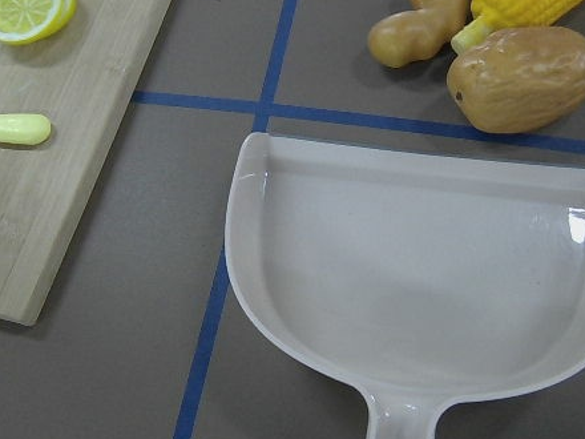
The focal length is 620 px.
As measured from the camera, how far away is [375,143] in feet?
1.347

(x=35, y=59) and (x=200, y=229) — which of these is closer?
(x=200, y=229)

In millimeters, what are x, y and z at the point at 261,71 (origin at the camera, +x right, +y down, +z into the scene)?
(-22, -105, 442)

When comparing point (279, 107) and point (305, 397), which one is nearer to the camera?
point (305, 397)

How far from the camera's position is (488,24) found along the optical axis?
1.304 feet

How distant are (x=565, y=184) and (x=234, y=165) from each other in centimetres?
21.1

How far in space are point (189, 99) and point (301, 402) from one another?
22.3cm

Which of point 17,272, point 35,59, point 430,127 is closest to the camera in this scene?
point 17,272

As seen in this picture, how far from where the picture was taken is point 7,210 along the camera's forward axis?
40.2cm

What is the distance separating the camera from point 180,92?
443 mm

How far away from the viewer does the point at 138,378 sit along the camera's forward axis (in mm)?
365

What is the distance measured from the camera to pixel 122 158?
0.426 metres

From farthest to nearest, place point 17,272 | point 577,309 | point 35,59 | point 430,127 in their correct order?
point 35,59 > point 430,127 > point 17,272 > point 577,309

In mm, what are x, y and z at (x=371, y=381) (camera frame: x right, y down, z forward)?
(44, 91, 343)

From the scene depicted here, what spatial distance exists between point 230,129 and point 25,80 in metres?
0.148

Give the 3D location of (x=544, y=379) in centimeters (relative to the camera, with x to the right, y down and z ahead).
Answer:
(12.2, 7.7, 29.2)

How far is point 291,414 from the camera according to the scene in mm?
346

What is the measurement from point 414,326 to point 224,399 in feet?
0.386

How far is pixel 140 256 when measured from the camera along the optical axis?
39.6 cm

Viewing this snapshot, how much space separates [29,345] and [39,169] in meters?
0.113

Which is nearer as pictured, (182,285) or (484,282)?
(484,282)

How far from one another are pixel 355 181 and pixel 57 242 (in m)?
0.191

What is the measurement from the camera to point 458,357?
0.346 metres
